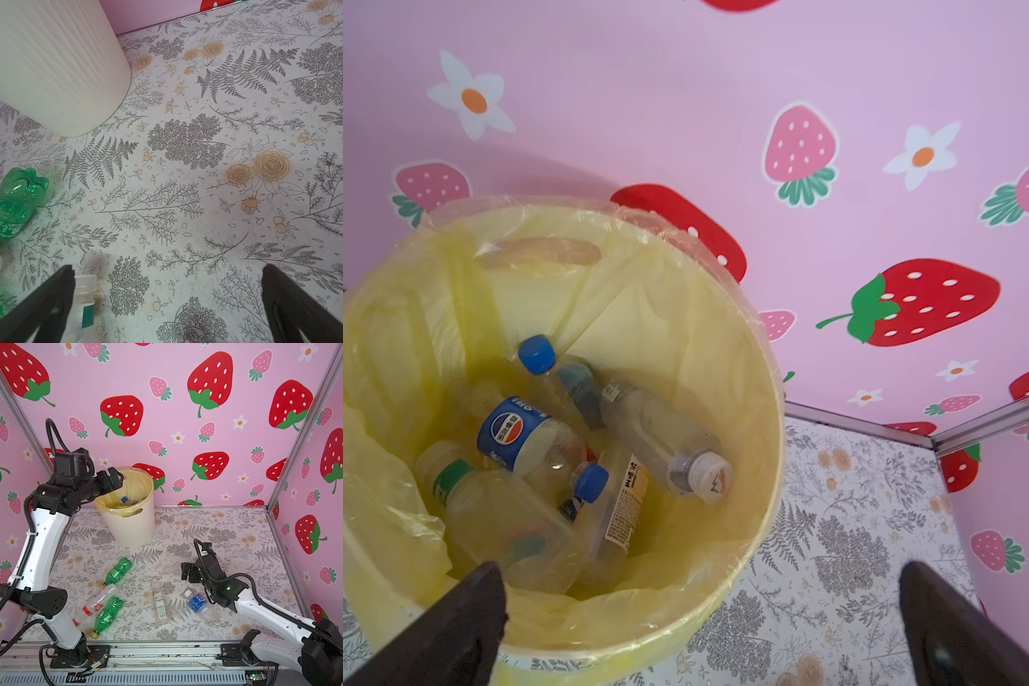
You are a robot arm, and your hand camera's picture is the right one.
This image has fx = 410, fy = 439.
Please report the distance between the fingertips and the yellowish bag seen at (406, 361). 27.4cm
